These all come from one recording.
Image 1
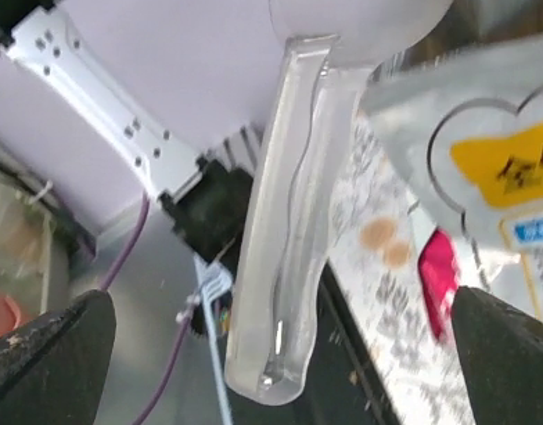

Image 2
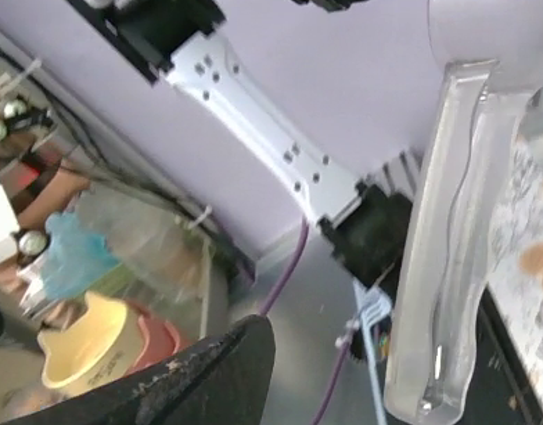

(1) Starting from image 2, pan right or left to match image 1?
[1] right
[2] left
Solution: 1
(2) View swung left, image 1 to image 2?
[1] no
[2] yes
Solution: 2
